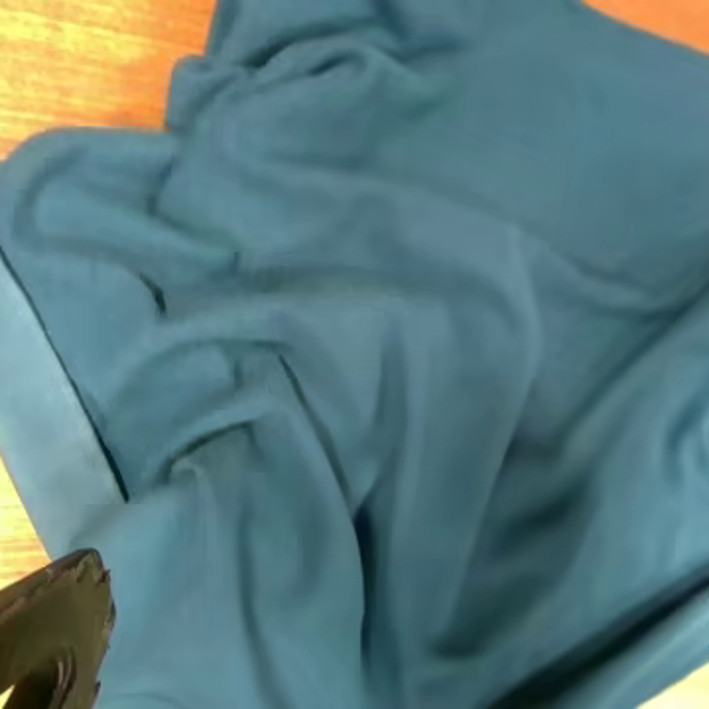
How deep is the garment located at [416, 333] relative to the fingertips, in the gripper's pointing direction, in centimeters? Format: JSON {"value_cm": 19.8}
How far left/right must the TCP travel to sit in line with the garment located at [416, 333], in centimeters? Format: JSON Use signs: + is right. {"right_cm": -0.3}
